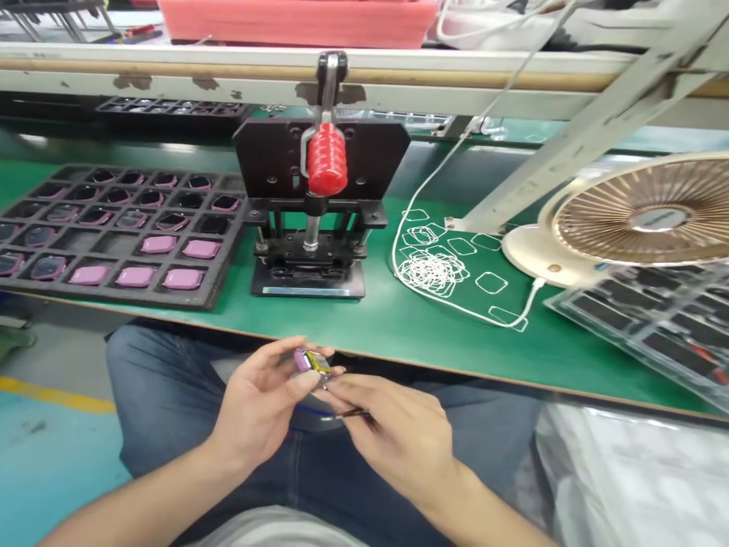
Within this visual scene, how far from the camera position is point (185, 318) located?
0.28 metres

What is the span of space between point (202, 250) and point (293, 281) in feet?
0.49

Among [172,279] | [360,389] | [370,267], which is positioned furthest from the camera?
[370,267]

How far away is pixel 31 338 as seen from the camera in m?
0.67

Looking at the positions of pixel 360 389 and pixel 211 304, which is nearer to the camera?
pixel 360 389

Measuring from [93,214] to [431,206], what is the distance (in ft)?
2.08

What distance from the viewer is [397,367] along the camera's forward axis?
587 mm

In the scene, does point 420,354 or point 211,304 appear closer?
point 211,304

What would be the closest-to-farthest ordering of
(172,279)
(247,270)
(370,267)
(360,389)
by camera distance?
(360,389), (172,279), (247,270), (370,267)

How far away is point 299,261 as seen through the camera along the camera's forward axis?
307mm

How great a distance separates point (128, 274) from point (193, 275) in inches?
3.68

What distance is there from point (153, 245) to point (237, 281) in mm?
150

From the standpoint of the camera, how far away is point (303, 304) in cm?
33.5

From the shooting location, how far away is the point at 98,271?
246mm

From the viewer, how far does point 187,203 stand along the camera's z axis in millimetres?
353

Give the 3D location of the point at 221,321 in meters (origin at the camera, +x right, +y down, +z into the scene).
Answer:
(-0.194, 0.089, 0.294)

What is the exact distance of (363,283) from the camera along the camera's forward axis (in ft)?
1.18

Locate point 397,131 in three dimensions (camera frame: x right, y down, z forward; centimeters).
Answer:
(2.4, -15.2, 20.7)

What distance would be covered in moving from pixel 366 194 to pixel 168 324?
1.777 feet

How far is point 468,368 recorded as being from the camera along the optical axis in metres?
0.35

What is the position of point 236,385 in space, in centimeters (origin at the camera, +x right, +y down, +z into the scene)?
(-12.5, 14.8, 21.9)

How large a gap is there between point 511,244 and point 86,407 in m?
1.32
